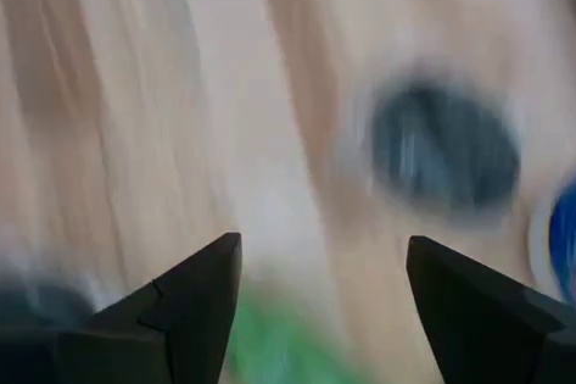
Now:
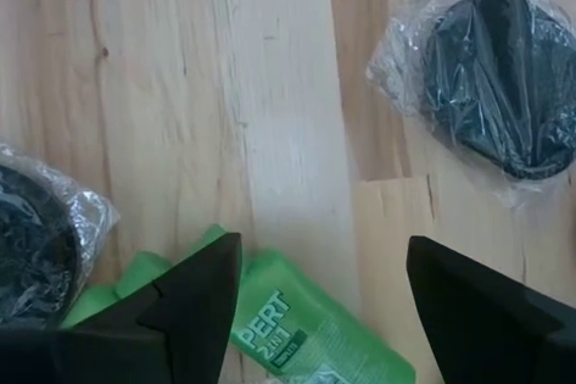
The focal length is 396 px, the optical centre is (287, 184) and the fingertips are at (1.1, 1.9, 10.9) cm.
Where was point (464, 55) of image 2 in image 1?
[405, 129]
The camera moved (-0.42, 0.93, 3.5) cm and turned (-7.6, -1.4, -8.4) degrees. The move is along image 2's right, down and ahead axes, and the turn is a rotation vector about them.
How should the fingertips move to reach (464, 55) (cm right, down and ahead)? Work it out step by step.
Same point in image 1: (405, 129)
Lens distortion: small
With the camera's turn undone = (405, 129) rotated by (7.6, 1.4, 8.4) degrees = (430, 93)
Disparity in y = 93 − 55 = 38 px
Pixels from centre = 93 − 184 = -91 px
Depth = (focal length × move down − pixels from centre × move ahead) ÷ disparity = (396 × 0.93 − (-91) × 3.5) ÷ 38 = (368.28 − (-318.5)) ÷ 38 = 686.78 ÷ 38 = 18.1 cm
Right of the camera = (x − centre x) × depth ÷ focal length = (464 − 287) × 18.1 ÷ 396 = 8.1 cm
Down from the camera = (y − centre y) × depth ÷ focal length = (55 − 184) × 18.1 ÷ 396 = -5.9 cm
Offset = (right, down, depth) − fingertips = (8.1, -5.9, 18.1) − (1.1, 1.9, 10.9) = (7.0, -7.8, 7.2) cm
Between the fingers? no
